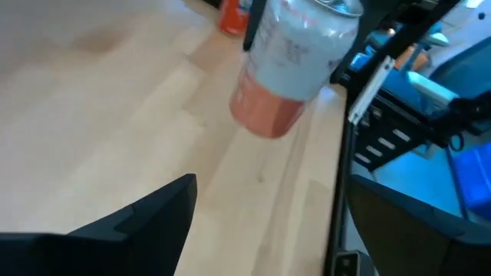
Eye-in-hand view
> Where does the can at (x=308, y=31) sit laterally compared with the fingertips?
right 26 mm
> From the camera's perspective on the wrist, up or down to point at the can at (x=308, y=31)?
up
